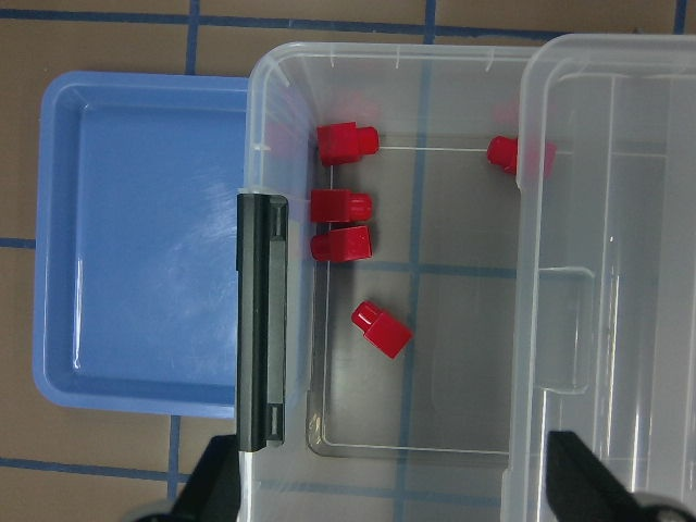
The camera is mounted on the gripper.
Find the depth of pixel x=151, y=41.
511 mm.
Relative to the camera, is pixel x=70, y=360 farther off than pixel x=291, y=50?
Yes.
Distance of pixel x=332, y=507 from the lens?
522 mm.
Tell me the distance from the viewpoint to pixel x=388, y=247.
508 mm.
